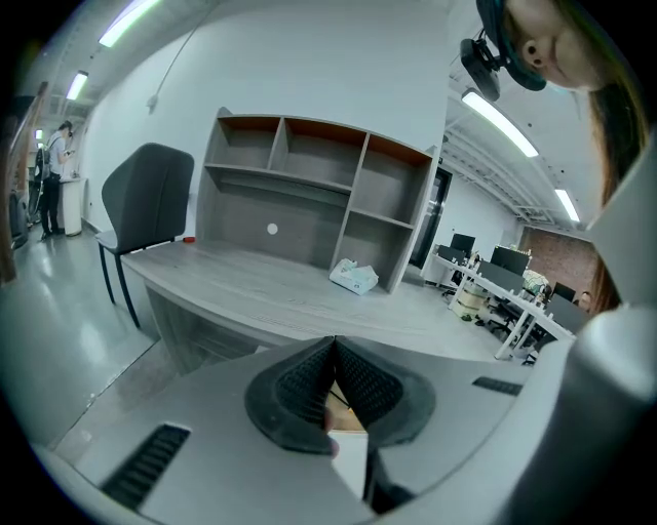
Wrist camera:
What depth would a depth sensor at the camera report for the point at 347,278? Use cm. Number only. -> 54.5
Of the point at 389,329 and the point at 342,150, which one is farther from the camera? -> point at 342,150
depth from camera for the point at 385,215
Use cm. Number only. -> 62.8
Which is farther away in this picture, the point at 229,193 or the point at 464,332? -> point at 464,332
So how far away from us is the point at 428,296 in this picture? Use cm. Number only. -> 259.9
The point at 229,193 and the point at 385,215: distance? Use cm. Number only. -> 72.1
